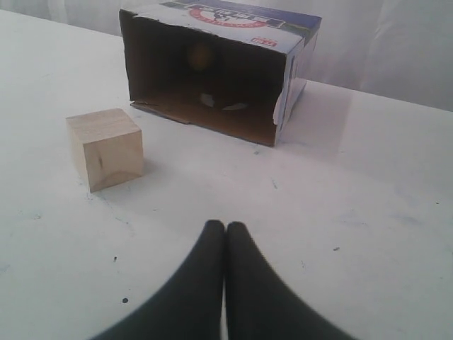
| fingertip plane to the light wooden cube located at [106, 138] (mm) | 237 |
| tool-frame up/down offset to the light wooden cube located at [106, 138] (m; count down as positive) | 0.036 |
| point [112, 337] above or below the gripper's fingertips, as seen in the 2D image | below |
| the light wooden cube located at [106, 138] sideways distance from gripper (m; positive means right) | -0.117 |
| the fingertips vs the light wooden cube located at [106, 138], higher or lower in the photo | lower |
